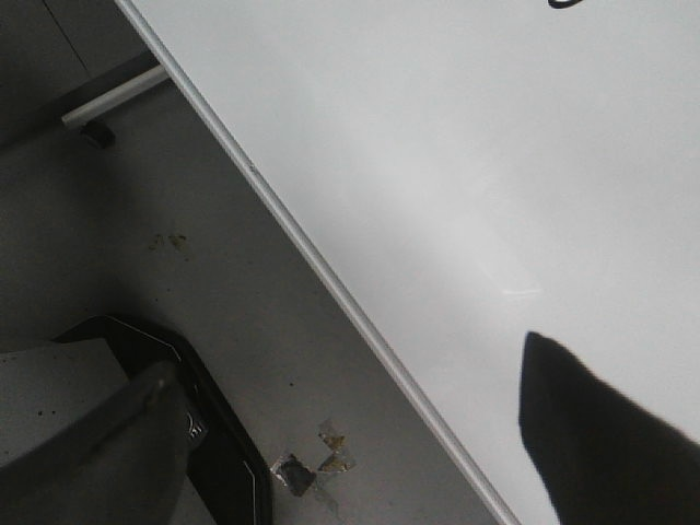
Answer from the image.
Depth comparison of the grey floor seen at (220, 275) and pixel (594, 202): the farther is the grey floor seen at (220, 275).
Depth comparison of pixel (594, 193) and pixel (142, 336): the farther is pixel (142, 336).
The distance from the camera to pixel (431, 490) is 1012 millimeters.
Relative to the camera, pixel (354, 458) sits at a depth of 1023 millimeters.
